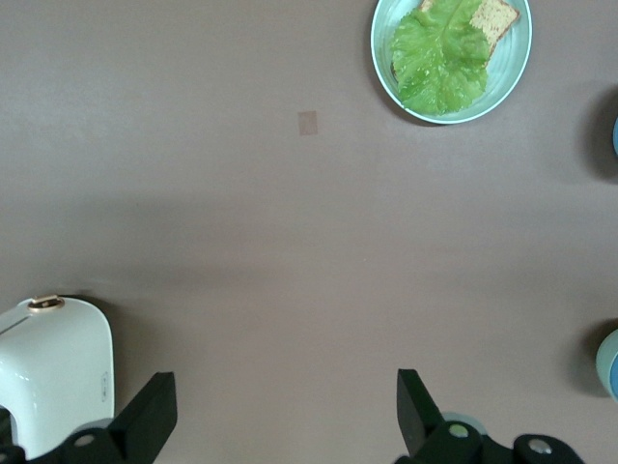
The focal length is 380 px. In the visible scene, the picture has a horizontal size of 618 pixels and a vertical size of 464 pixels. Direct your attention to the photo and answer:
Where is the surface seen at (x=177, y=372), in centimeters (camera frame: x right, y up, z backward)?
(-20.1, -20.3, -55.4)

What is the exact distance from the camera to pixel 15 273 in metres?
0.514

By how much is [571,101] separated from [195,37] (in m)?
0.496

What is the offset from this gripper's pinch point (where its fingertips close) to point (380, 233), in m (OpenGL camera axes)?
(0.106, 0.066, -0.358)

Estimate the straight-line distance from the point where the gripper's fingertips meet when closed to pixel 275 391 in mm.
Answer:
441

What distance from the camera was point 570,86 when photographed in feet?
1.610

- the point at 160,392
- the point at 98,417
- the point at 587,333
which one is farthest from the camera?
the point at 587,333

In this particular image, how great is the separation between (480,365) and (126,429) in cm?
57.1

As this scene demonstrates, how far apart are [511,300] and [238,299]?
399 millimetres

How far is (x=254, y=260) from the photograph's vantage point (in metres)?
0.523

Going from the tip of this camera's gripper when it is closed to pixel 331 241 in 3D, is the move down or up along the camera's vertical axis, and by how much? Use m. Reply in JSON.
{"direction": "up", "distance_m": 0.055}

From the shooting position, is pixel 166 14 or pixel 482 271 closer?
pixel 166 14

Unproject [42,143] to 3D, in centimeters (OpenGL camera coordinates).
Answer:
(-34.8, 12.0, -48.0)

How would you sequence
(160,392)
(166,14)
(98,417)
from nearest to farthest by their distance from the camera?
(160,392), (166,14), (98,417)

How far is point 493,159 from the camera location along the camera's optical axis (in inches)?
19.95

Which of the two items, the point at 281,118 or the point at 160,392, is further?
the point at 281,118

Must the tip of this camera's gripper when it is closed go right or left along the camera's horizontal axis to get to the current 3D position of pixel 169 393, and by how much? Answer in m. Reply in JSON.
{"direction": "left", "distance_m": 0.045}

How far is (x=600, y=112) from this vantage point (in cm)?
49.9

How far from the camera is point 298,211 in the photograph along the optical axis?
511mm

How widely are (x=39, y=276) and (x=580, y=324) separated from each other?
79.2 cm

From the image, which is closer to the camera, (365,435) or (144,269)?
(144,269)

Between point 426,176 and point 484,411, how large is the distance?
0.384 metres

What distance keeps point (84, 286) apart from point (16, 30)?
33.0cm

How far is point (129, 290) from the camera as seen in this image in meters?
0.525

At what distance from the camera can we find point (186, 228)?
20.06 inches

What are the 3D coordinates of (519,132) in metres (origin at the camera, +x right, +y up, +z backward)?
(0.279, 0.139, -0.501)

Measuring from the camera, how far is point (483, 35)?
1.392 ft
